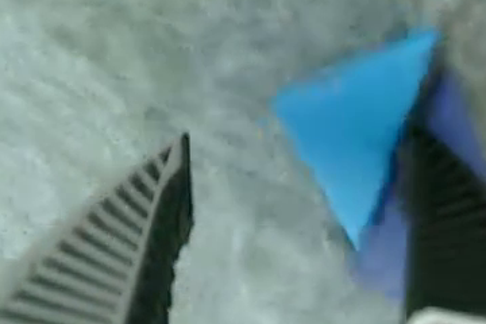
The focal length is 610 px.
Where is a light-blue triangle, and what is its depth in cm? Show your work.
Location: (343, 118)
Endpoints: (277, 96), (398, 140)
Apparent span = √((398 − 277)² + (140 − 96)²) = 129 px
Physical span ≈ 2.5 cm
Distance = focal length × physical span ÷ apparent span = 610 × 2.5 ÷ 129 = 11.8 cm
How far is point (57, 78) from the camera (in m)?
0.136
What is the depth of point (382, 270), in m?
0.128
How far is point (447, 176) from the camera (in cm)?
10.9
